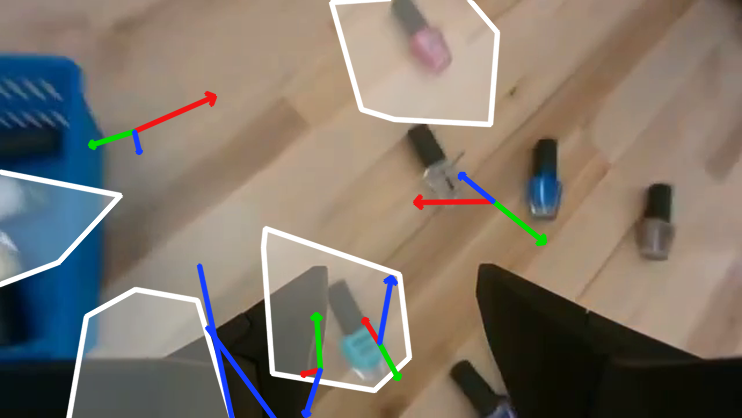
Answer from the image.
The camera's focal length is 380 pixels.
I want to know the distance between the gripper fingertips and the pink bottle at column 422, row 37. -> Distance from the fingertips to the pink bottle at column 422, row 37: 22.3 cm.
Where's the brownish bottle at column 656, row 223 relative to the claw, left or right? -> To center on the brownish bottle at column 656, row 223, the arm must translate right.
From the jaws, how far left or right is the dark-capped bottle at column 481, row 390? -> Compared with the fingertips, the dark-capped bottle at column 481, row 390 sits off to the side by 5.8 cm right.
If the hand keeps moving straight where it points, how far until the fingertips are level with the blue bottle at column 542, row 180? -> To be level with the blue bottle at column 542, row 180, the gripper must still advance 16.9 cm.
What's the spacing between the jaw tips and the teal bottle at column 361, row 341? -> The distance from the fingertips to the teal bottle at column 361, row 341 is 13.0 cm.
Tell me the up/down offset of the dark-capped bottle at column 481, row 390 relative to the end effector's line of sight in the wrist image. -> Looking through the wrist camera, the vertical separation between the gripper's forward line and the dark-capped bottle at column 481, row 390 is 13.2 cm down.
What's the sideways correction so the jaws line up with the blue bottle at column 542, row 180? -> With respect to the gripper tips, the lateral displacement of the blue bottle at column 542, row 180 is 11.3 cm right.
